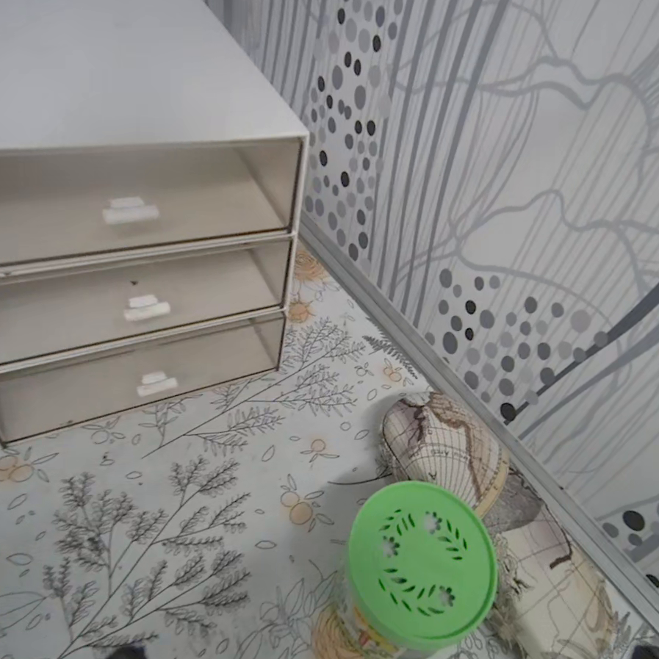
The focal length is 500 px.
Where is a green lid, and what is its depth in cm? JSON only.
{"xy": [421, 562], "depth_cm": 21.7}
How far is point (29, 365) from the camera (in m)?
0.222
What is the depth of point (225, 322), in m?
0.269
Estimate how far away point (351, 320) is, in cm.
37.1
